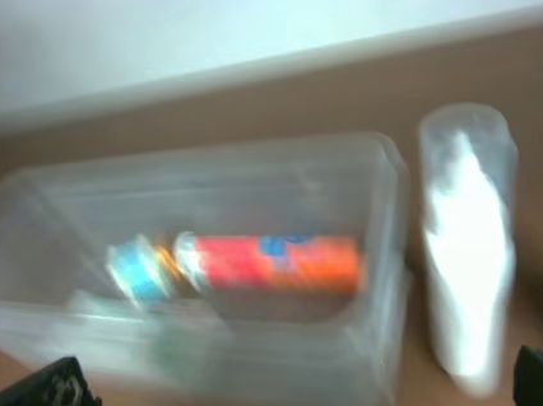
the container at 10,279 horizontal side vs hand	left
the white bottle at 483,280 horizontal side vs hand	right
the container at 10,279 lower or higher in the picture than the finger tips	higher
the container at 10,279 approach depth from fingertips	21.5cm
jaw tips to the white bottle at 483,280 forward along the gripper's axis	6.8cm
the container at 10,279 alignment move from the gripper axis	22.5cm to the left, then 10.7cm down
